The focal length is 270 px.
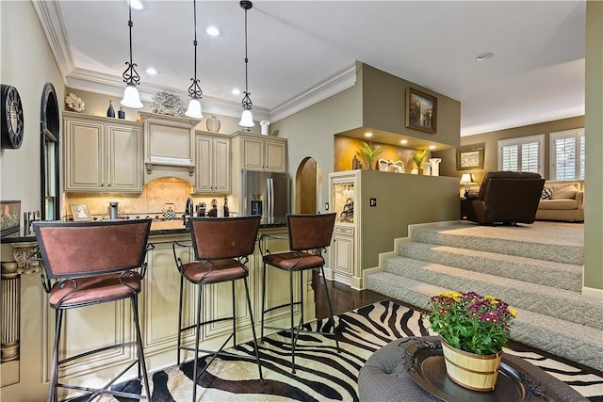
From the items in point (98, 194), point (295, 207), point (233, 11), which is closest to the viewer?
point (233, 11)

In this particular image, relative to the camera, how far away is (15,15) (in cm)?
197

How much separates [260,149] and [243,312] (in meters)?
3.53

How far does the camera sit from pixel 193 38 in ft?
10.7

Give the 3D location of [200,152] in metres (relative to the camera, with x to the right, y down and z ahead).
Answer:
(-1.83, -0.87, 4.87)

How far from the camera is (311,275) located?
9.20 feet

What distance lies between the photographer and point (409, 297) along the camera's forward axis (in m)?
3.37

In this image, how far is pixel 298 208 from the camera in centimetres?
548

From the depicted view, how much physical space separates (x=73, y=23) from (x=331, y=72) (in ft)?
10.5

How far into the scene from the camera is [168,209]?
15.9 ft

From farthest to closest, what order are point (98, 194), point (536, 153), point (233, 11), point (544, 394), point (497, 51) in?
point (536, 153), point (98, 194), point (497, 51), point (233, 11), point (544, 394)

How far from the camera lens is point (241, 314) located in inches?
94.0

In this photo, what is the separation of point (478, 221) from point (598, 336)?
9.83 ft

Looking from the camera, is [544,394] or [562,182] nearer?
[544,394]

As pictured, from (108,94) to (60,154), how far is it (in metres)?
1.29

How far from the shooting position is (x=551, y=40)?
337 centimetres

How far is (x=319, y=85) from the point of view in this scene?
14.9 feet

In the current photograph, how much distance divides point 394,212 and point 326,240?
2.48 metres

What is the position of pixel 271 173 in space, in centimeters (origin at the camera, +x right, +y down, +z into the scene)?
(-58, -54, 530)

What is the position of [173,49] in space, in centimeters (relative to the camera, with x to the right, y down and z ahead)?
(-165, -196, 349)

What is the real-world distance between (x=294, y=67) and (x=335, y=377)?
384 cm

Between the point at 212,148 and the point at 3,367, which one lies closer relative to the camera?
the point at 3,367

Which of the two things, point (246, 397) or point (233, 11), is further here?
point (233, 11)
